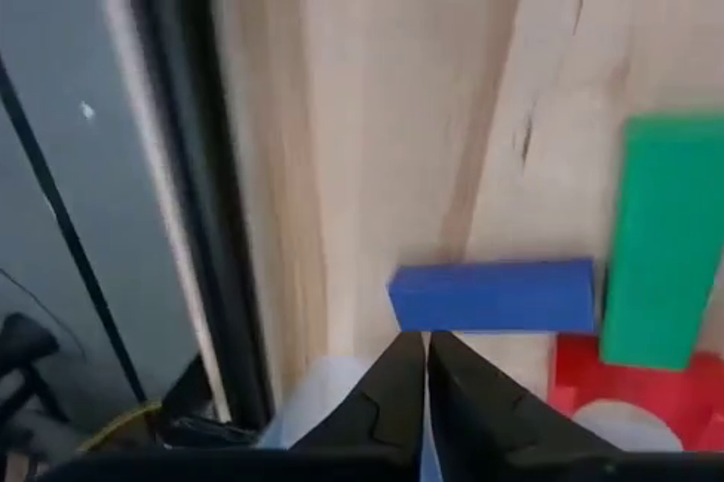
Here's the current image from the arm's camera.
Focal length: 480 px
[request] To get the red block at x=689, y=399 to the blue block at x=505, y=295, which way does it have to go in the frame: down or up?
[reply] up
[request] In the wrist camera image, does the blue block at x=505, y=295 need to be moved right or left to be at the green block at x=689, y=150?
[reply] right
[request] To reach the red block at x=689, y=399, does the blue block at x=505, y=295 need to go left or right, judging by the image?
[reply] right
